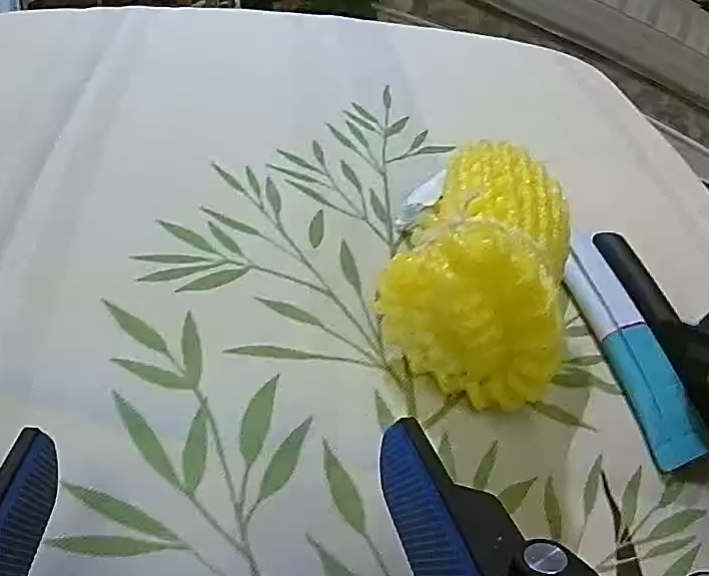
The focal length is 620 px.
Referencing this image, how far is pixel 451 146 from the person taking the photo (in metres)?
0.27

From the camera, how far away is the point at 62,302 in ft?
0.54

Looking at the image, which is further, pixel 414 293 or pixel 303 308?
pixel 303 308

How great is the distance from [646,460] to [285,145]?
178 millimetres

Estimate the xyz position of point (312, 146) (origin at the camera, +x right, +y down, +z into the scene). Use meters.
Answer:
(-0.016, -0.058, 0.248)

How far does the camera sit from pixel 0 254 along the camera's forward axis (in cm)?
17.1

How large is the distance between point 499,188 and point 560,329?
0.04 metres

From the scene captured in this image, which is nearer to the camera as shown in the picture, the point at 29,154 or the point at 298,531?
the point at 298,531

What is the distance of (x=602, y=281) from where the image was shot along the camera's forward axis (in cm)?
20.6

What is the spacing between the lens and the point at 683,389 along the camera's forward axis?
0.587 ft

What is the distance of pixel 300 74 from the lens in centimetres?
29.3

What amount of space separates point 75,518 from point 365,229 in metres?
0.14

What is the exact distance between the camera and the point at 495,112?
0.987 ft

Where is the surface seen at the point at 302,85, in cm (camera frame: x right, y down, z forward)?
(-2.2, -9.7, 28.5)

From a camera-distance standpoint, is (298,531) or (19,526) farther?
(298,531)

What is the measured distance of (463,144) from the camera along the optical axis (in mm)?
271

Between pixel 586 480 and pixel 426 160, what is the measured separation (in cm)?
14.8

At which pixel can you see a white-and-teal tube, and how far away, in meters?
[636,354], 0.187 meters

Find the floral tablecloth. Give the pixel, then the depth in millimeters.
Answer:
[10,173], 200 millimeters
